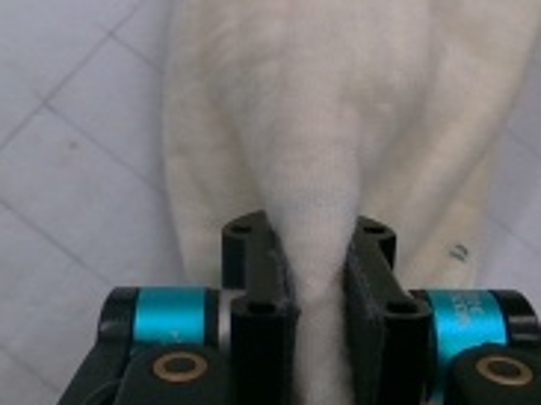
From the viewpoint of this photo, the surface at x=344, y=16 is 0.102 meters away.
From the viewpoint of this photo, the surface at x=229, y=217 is 0.098 meters away.
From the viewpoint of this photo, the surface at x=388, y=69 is 0.101 meters away.
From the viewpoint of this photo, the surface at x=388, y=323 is 0.075 meters away.
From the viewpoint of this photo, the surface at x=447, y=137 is 0.112 meters away.
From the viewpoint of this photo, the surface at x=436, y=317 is 0.078 meters away.
